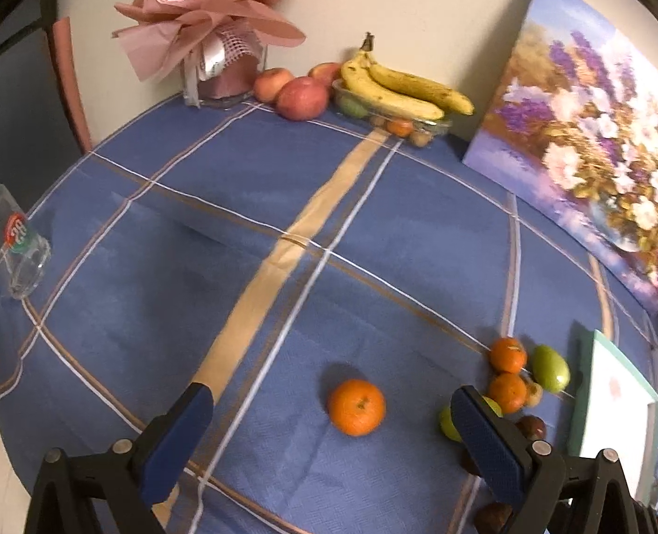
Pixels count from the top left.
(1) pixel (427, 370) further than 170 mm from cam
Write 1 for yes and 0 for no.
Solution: 1
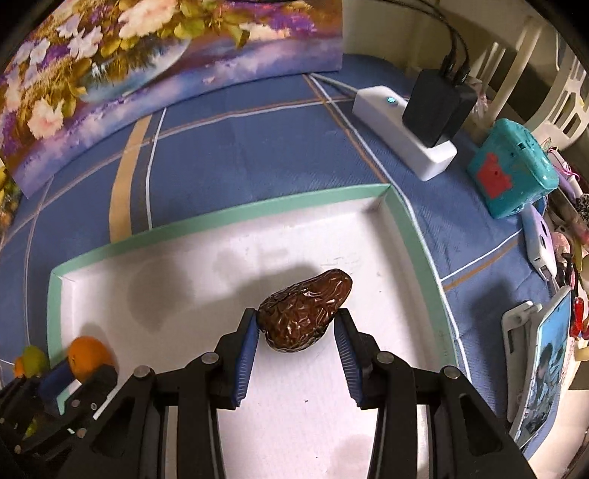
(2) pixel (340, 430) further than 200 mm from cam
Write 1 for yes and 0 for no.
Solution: 0
